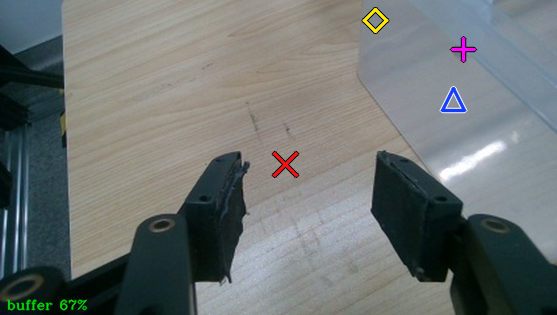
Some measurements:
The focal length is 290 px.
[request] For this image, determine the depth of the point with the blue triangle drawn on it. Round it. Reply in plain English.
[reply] 13 cm.
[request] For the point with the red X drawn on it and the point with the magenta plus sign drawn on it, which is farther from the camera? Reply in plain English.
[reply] That would be the point with the red X drawn on it.
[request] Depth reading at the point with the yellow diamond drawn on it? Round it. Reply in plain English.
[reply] 16 cm or so.
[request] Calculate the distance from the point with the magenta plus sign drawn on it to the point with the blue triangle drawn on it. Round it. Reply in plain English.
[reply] 3 cm or so.
